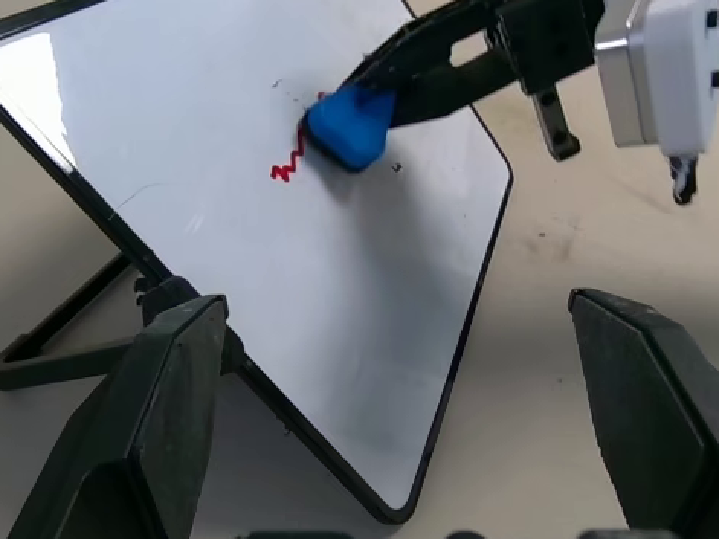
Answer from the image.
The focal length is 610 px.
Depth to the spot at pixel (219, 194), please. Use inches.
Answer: 4.5 inches
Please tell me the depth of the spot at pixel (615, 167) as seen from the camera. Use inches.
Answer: 10.3 inches
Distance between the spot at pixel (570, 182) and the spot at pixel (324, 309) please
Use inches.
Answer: 6.2 inches
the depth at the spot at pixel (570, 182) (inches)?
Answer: 9.6 inches
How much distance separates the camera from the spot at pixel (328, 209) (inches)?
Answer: 5.5 inches
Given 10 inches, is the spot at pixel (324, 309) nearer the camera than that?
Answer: yes
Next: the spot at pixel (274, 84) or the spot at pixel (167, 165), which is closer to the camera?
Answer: the spot at pixel (167, 165)
